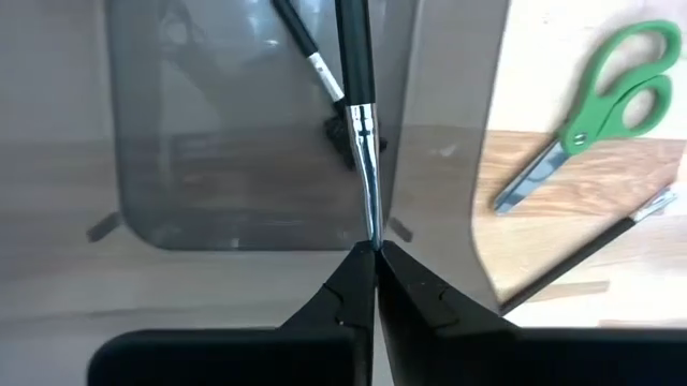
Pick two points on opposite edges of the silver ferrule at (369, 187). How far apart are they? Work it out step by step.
Physical span ≈ 3.9 cm
Opposite edges: (361, 105), (375, 248)
Span in the image = √((375 - 361)² + (248 - 105)²) = 144 px
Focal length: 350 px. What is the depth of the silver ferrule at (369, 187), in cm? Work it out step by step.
Depth = focal length · physical span / span in the image = 350 · 3.9 / 144 = 9.5 cm
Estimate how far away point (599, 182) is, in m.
0.198
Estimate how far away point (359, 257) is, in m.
0.090
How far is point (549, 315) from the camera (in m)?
0.222
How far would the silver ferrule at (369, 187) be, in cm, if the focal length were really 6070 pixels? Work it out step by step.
Depth = focal length · physical span / span in the image = 6070 · 3.9 / 144 = 164.4 cm
